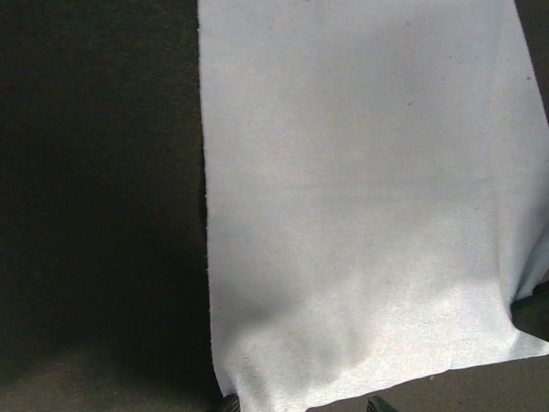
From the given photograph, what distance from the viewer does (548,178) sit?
0.123m

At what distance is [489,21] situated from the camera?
0.104 metres

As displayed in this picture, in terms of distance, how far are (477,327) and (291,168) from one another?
0.305ft

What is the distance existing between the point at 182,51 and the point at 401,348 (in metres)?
0.110

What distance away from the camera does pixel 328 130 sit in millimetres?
97

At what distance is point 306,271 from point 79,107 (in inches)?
2.63

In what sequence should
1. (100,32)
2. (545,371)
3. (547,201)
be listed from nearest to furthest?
1. (100,32)
2. (547,201)
3. (545,371)

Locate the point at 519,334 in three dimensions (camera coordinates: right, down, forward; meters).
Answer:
(0.094, 0.049, 0.136)

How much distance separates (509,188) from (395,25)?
0.218 feet

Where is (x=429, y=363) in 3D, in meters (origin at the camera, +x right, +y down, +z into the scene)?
(0.055, 0.056, 0.128)

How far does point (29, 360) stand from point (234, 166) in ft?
0.215

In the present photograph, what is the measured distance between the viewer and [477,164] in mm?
112

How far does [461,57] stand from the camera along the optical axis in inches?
4.06

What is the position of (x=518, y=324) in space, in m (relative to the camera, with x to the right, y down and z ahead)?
(0.092, 0.045, 0.132)

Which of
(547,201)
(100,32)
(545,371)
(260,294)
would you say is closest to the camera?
(100,32)

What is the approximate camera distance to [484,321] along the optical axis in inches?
5.07

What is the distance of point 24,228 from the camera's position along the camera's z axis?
0.274ft

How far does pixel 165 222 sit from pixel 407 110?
0.071 m

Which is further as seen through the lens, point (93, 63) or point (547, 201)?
point (547, 201)

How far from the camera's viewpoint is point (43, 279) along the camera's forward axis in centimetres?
8.7

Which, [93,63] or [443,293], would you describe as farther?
[443,293]

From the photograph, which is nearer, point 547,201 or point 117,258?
point 117,258

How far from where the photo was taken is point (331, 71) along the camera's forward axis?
94 mm
